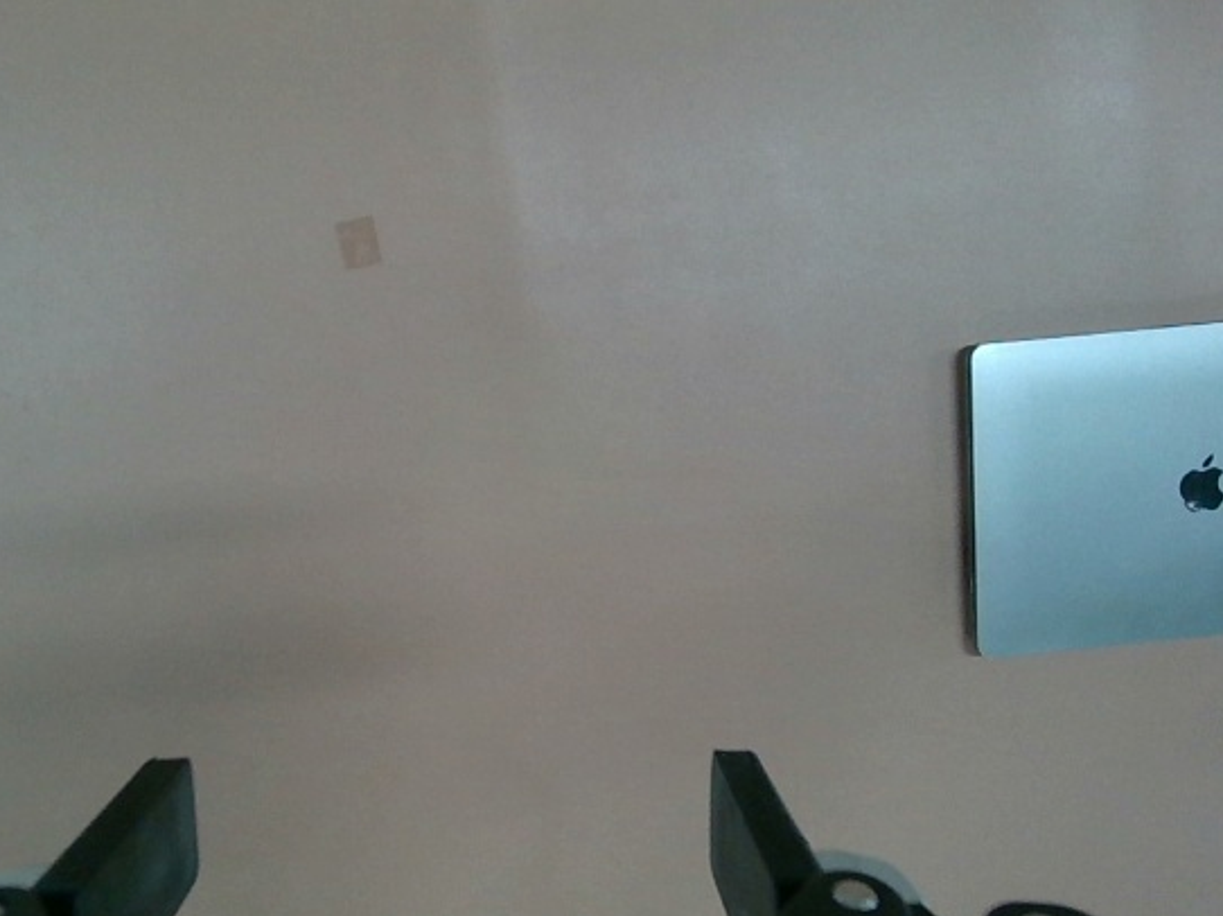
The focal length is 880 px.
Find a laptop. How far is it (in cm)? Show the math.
Location: (1095, 432)
Edge pixels: (1095, 334), (1100, 643)
Span in the image = √((1100 - 1095)² + (643 - 334)²) = 309 px
Actual span ≈ 20.9 cm
Distance = focal length × actual span / span in the image = 880 × 20.9 / 309 = 59.5 cm
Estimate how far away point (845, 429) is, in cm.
57.0
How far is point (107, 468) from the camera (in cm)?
55.6
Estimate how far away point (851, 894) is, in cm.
10.3
